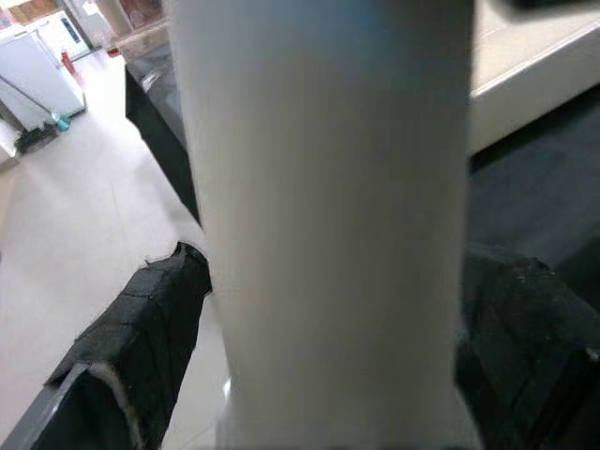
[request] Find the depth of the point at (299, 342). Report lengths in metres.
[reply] approximately 0.069 metres
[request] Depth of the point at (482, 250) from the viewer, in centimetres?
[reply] approximately 8.4 centimetres
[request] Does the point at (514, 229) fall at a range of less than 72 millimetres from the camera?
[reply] no
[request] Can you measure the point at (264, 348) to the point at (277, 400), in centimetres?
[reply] approximately 1.2 centimetres
